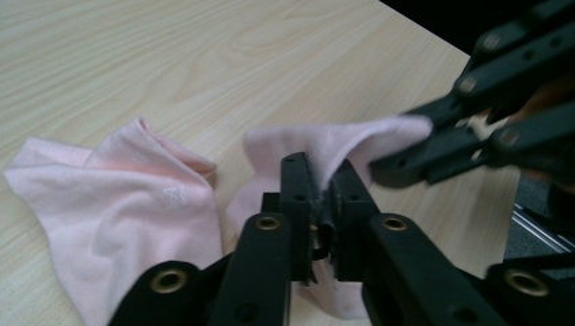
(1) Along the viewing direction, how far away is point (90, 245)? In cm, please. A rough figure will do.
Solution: 13 cm
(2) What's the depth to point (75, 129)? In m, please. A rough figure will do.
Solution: 0.18 m
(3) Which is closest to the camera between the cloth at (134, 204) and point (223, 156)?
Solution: the cloth at (134, 204)
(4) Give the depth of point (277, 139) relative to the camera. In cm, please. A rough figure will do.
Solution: 12 cm
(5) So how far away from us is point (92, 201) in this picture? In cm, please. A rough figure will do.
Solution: 14 cm
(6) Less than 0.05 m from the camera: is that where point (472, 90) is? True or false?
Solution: false
